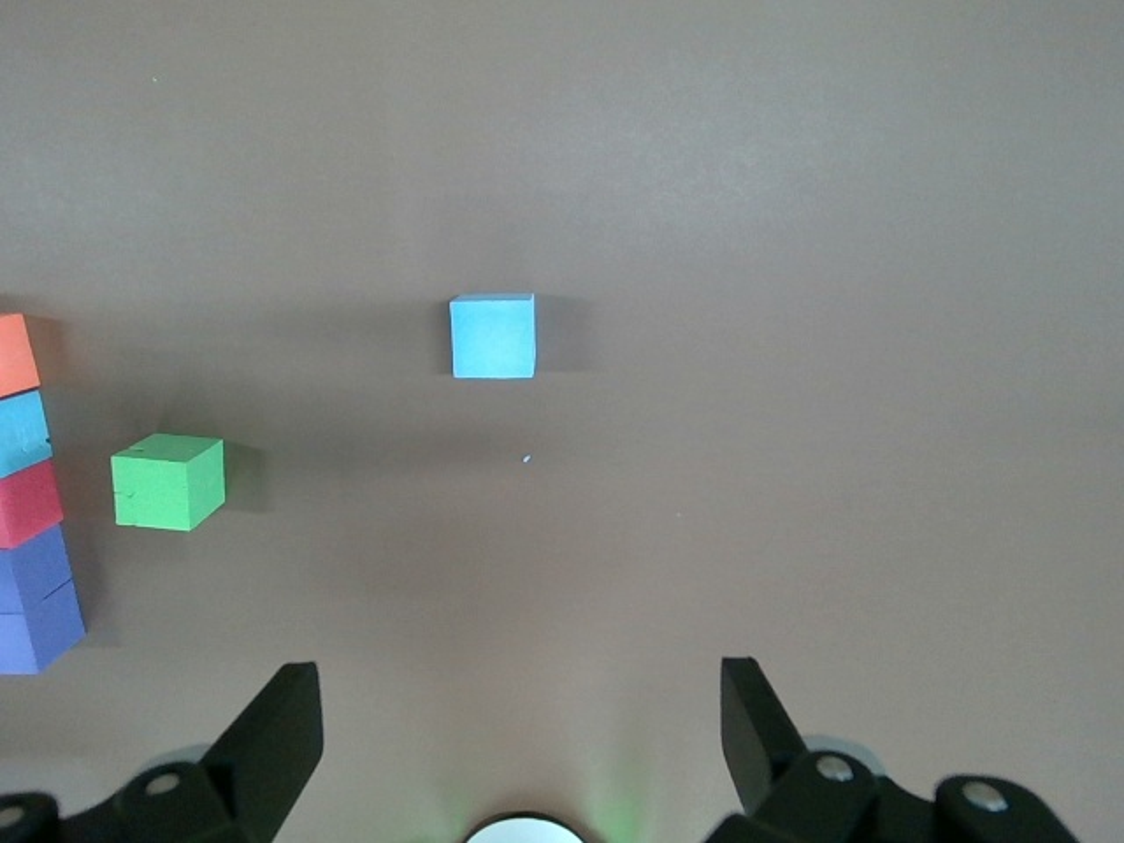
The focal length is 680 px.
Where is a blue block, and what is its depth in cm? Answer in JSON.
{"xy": [494, 324], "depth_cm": 50.6}
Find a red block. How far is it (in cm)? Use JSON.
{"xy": [28, 492], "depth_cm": 57.5}
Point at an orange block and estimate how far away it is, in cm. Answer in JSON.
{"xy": [18, 360], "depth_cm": 55.4}
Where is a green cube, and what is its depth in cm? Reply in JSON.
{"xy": [169, 478], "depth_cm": 53.6}
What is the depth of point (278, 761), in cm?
12.6
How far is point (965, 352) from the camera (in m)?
0.571
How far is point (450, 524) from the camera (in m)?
0.615
